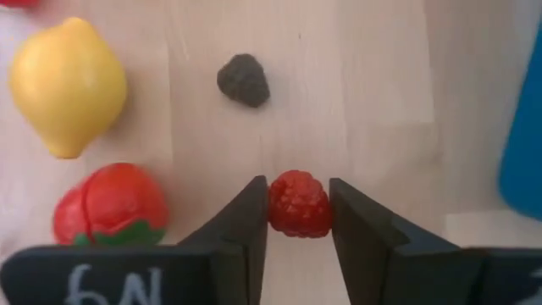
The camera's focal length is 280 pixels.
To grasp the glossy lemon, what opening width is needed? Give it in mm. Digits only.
45
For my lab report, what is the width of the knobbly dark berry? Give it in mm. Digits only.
26
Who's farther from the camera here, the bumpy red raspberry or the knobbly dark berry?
knobbly dark berry
